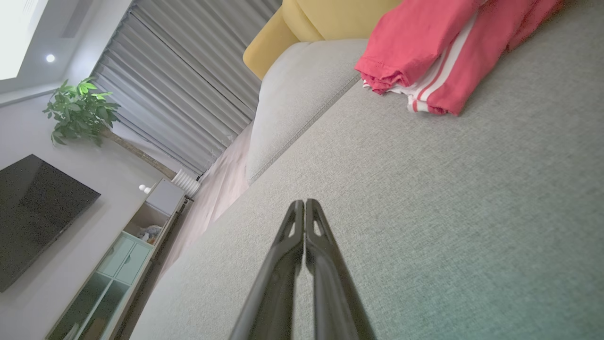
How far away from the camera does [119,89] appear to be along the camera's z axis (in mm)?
3256

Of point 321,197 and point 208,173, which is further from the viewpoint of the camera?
point 208,173

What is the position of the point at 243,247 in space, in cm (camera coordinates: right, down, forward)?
(-7.8, 7.8, 30.8)

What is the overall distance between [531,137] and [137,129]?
4.46 metres

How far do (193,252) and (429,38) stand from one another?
516 mm

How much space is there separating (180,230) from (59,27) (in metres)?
2.73

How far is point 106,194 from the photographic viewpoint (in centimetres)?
255.8

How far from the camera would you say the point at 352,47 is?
0.65m

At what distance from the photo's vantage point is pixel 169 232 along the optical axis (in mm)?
3023

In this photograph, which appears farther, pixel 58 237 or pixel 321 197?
pixel 58 237

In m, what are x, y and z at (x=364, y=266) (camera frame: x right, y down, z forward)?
(0.045, 0.056, 0.169)

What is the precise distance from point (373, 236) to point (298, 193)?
126 mm

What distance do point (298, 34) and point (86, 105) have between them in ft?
8.30

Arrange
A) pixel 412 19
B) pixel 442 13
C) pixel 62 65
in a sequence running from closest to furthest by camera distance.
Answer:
1. pixel 442 13
2. pixel 412 19
3. pixel 62 65

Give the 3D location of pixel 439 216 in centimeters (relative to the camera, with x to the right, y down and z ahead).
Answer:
(9.0, 1.8, 15.2)

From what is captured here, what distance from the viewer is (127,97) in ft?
10.91

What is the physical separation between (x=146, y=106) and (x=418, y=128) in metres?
4.20

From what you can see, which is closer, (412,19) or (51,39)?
(412,19)

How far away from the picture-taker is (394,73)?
222 millimetres

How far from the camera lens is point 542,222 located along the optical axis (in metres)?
0.11

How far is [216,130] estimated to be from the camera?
3732 millimetres

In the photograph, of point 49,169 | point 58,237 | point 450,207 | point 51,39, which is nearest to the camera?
point 450,207

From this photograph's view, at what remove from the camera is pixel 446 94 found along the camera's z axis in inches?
7.28
